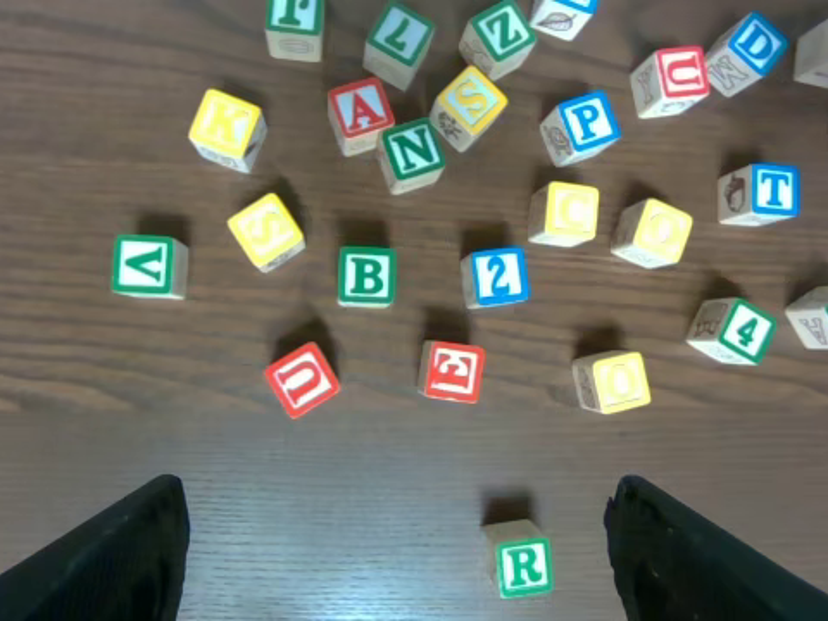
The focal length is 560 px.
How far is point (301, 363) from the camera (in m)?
0.294
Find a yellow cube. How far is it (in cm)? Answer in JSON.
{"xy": [264, 230], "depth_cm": 29.6}
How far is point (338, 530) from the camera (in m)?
0.321
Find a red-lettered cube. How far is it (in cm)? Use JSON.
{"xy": [304, 380], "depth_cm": 29.4}
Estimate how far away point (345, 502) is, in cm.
32.3
